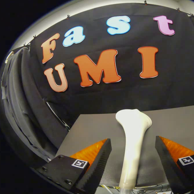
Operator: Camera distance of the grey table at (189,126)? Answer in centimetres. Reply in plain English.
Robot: Measured from the camera, the grey table at (189,126) is 17.7 centimetres away.
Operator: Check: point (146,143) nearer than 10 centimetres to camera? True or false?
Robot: false
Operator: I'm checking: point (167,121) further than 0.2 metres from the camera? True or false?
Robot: true
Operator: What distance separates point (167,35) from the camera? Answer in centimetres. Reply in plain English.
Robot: From the viewpoint of this photo, point (167,35) is 47.1 centimetres away.
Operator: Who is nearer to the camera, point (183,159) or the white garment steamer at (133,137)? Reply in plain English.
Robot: Point (183,159) and the white garment steamer at (133,137) differ in depth, and the closer of them is point (183,159).
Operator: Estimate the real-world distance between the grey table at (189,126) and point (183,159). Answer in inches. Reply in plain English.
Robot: The distance of the grey table at (189,126) from point (183,159) is about 10.3 inches.
